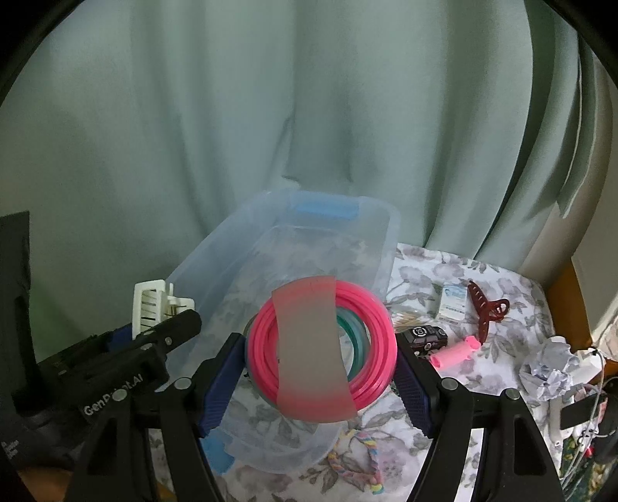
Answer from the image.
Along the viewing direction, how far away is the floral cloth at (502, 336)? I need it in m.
Its depth is about 0.291 m.

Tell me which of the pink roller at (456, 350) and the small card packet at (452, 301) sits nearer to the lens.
The pink roller is in front.

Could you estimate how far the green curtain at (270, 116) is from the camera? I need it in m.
Estimated at 0.328 m.

